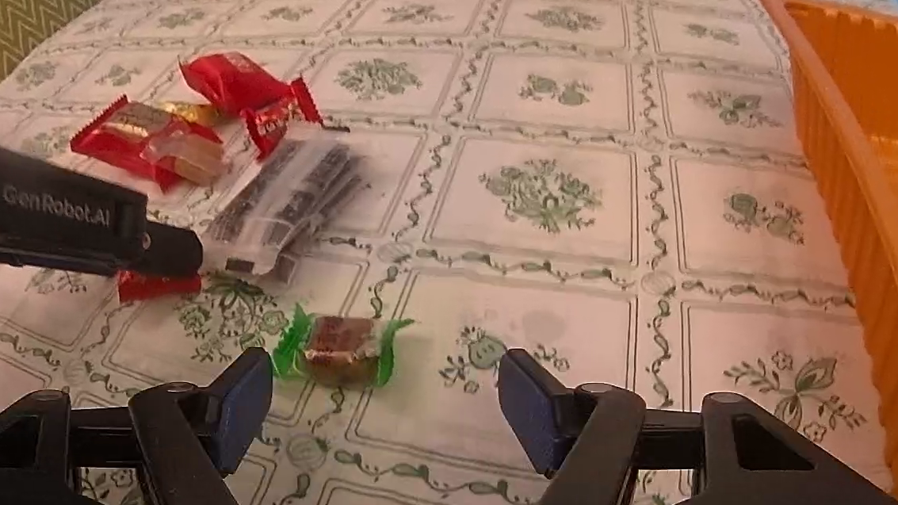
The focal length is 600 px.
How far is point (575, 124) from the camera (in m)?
0.282
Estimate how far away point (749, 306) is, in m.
0.186
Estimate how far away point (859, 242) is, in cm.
16.2
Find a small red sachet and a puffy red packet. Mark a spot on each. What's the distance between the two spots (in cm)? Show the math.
Small red sachet: pixel (267, 126), depth ≈ 28.6 cm
Puffy red packet: pixel (231, 83), depth ≈ 30.6 cm
Offset across the image ≈ 3.6 cm
Depth offset = 30.6 - 28.6 = 2.0 cm
Distance = √(offset across the image² + depth offset²) = √(3.6² + 2.0²) = 4.1 cm
